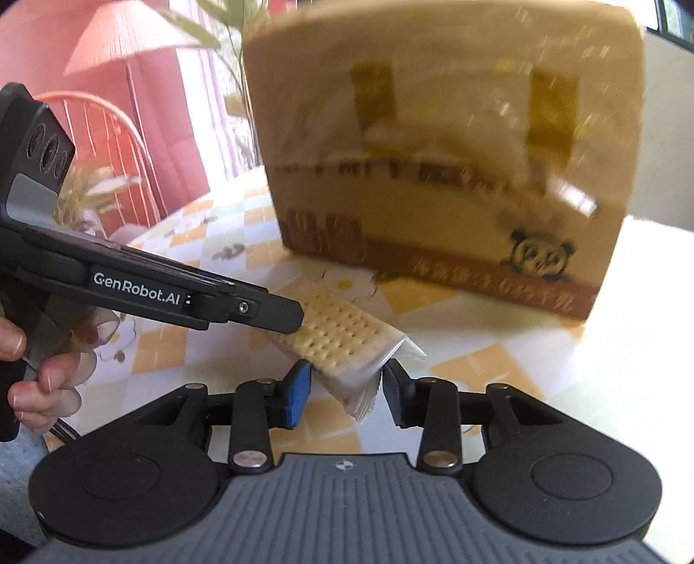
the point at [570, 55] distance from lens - 10 centimetres
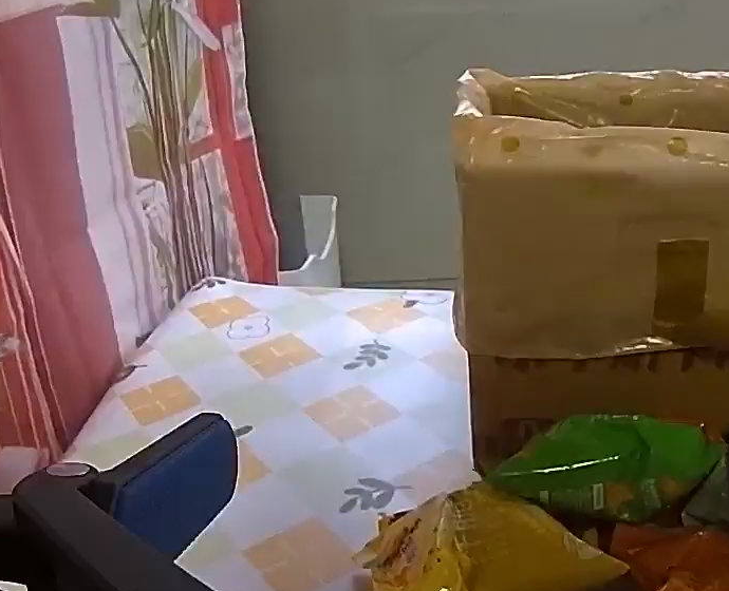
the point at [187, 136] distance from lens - 84 centimetres
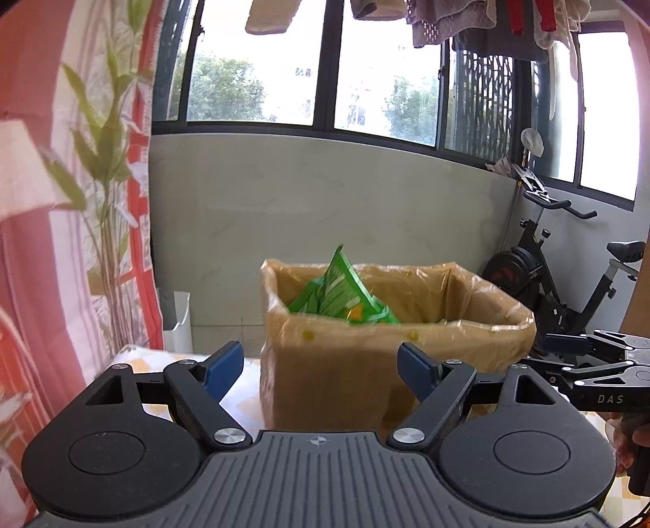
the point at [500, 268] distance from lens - 161 centimetres
